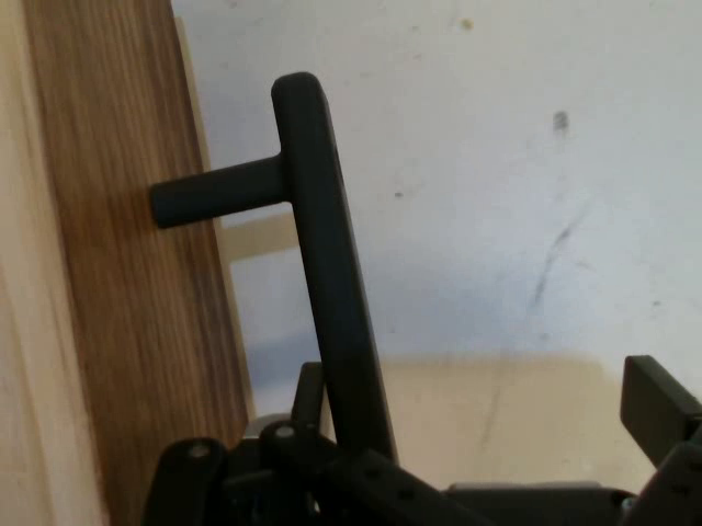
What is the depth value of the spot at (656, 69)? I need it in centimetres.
About 23.8 cm.
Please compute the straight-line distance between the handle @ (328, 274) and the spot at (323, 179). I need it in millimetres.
About 25 mm.
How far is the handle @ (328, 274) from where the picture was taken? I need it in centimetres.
About 17.2 cm.
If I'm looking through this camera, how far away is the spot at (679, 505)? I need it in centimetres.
About 9.8 cm.
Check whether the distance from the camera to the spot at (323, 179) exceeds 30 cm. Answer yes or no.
No.
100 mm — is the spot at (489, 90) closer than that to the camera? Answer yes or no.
No.
